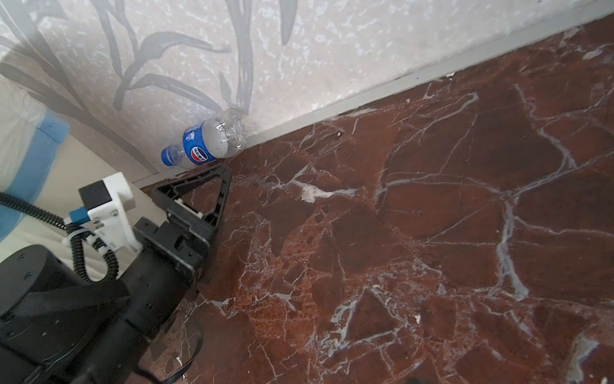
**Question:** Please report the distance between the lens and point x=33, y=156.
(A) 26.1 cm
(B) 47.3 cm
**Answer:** A

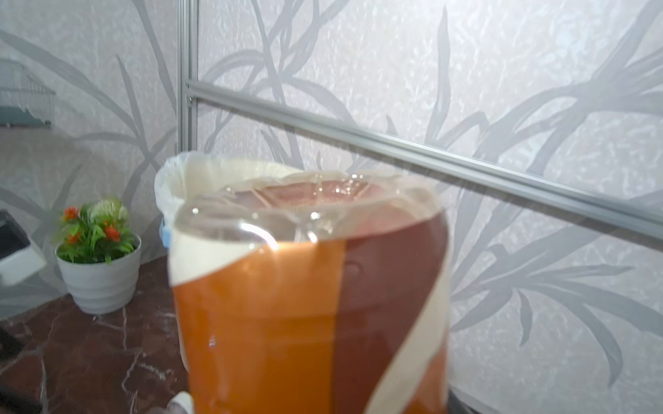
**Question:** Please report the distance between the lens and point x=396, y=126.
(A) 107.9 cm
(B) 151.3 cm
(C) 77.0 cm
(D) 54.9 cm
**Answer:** D

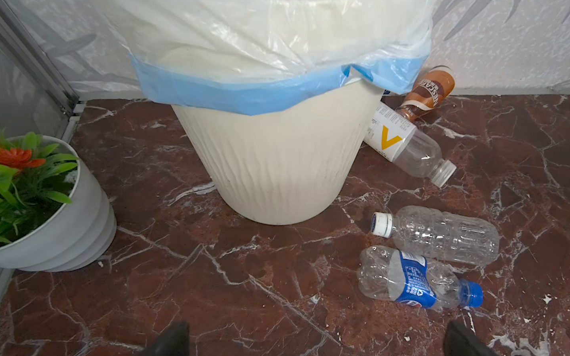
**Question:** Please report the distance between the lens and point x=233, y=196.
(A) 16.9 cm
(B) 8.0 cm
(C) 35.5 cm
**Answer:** C

